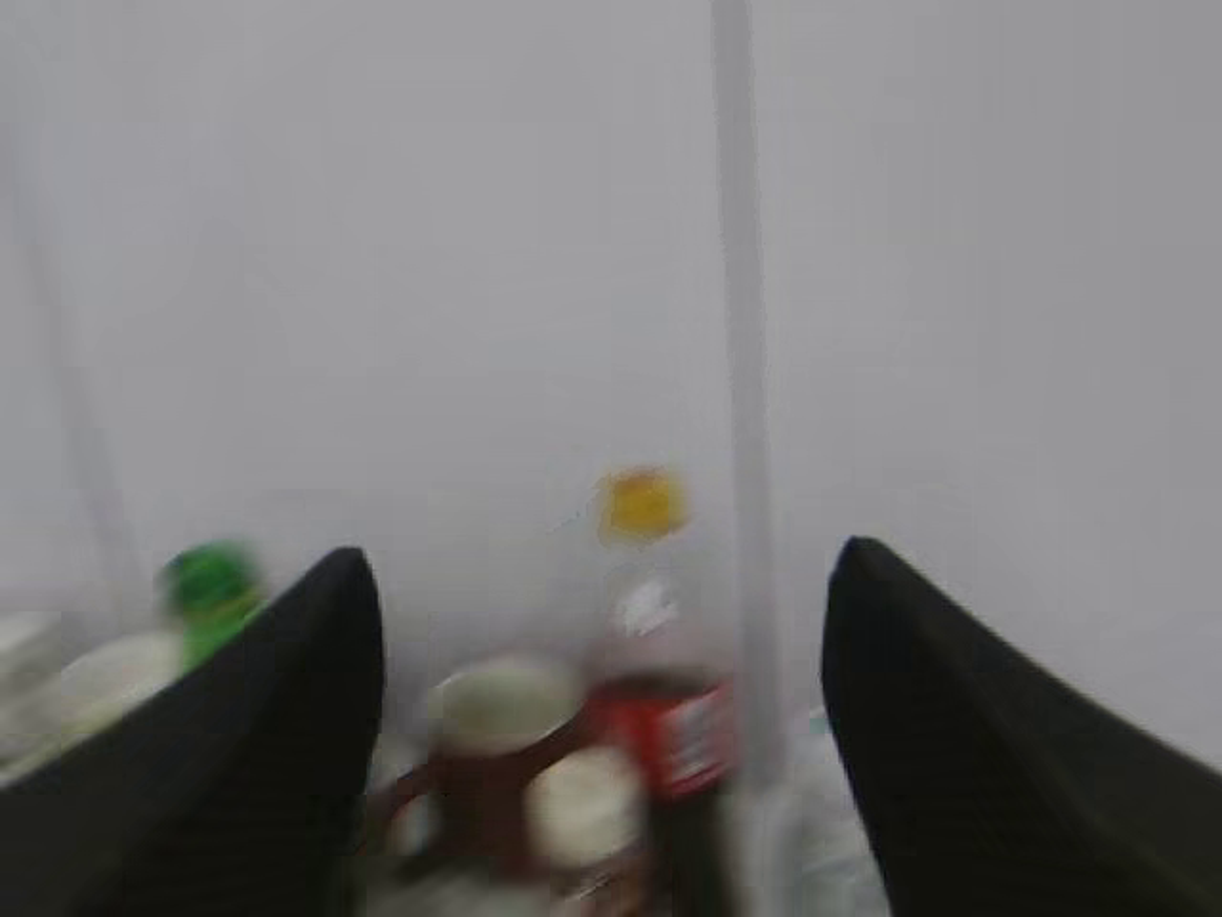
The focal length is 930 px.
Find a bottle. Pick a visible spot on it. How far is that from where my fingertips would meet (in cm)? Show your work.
Where the fingertips would meet: at (606, 620), depth ~ 12.1 cm
Bottle: at (659, 696), depth ~ 44.5 cm
Forward = object depth - fingertip depth = 44.5 - 12.1 = 32.4 cm
Right of the fingertips ~ 2.2 cm
Down from the fingertips ~ 10.4 cm
Straight-line distance = sqrt(forward**2 + right**2 + down**2) = sqrt(32.4**2 + 2.2**2 + 10.4**2) = 34.1 cm
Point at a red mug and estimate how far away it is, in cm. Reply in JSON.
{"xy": [506, 717], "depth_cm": 44.1}
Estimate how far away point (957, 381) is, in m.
0.456
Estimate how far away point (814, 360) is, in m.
0.463
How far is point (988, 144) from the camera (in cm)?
42.2
